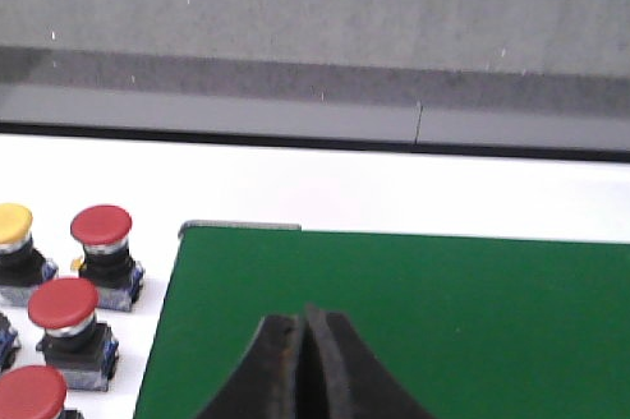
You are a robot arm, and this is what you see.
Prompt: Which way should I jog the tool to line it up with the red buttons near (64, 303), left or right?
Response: left

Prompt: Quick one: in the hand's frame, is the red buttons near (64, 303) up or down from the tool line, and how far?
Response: down by 10.1 cm

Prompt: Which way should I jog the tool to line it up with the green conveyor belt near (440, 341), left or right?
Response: right

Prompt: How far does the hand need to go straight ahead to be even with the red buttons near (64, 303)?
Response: 22.0 cm

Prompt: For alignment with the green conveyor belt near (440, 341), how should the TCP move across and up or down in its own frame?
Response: right by 8.2 cm / down by 11.9 cm

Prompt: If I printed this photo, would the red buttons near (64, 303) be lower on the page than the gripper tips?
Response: no

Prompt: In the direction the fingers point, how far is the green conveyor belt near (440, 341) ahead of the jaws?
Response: 20.6 cm

